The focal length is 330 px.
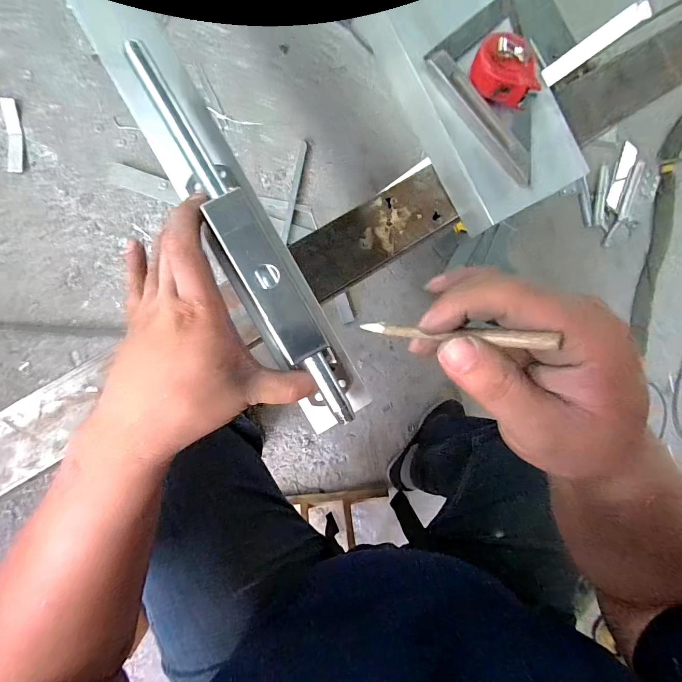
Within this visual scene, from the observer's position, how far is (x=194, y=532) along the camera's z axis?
13.39 inches

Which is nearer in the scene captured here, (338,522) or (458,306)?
(458,306)

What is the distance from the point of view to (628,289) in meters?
0.980

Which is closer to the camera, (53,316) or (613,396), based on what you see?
(613,396)

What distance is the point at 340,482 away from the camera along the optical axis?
84.0 centimetres

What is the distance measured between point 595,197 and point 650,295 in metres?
0.335

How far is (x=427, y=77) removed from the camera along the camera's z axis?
1.227 feet

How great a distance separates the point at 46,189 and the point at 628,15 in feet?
3.727

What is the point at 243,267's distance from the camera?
0.210 meters

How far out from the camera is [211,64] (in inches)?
31.35

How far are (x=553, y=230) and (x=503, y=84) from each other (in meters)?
0.728

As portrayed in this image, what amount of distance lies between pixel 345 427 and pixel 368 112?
806 mm

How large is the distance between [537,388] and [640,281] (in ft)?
3.811

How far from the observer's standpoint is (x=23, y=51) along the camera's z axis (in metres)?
0.757

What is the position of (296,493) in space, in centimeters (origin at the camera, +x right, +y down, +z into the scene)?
(-11.2, 38.2, 83.3)

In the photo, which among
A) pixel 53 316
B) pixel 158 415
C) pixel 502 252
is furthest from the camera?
pixel 502 252

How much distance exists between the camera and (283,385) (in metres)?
0.226

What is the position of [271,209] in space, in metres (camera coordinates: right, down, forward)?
(-0.169, -0.318, 0.805)

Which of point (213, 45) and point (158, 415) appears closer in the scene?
point (158, 415)

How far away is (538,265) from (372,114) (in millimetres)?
620

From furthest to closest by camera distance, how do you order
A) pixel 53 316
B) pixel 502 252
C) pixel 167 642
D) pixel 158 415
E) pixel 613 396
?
1. pixel 502 252
2. pixel 53 316
3. pixel 167 642
4. pixel 158 415
5. pixel 613 396

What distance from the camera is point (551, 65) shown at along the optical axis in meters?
0.537

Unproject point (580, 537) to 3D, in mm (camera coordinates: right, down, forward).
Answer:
(201, 166, 280)
